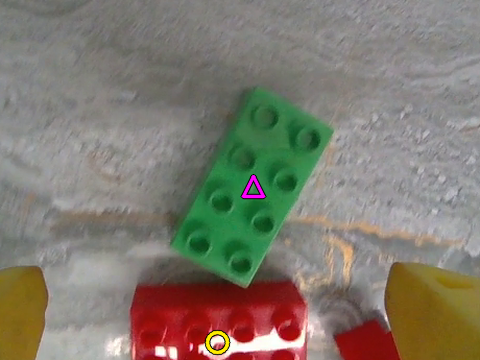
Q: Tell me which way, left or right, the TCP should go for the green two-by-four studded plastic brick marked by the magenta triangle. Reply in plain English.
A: Easy: right.
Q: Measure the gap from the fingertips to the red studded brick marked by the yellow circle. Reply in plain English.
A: I estimate 66mm.
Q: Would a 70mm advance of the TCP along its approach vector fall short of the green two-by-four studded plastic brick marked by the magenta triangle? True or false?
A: false
